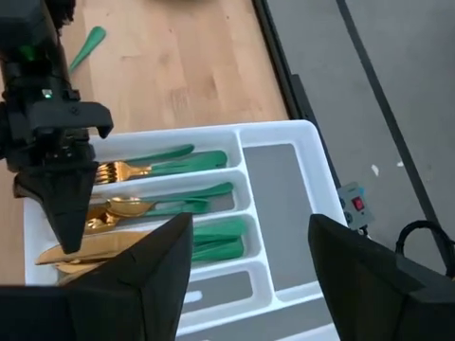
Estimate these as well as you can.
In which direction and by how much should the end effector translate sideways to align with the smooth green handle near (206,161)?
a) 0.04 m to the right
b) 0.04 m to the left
b)
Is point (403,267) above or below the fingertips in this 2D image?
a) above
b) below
b)
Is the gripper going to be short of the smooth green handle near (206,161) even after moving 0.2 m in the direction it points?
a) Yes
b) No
a)
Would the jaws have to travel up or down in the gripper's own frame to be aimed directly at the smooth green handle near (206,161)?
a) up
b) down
b)
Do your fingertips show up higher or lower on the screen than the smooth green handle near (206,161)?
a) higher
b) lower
b)
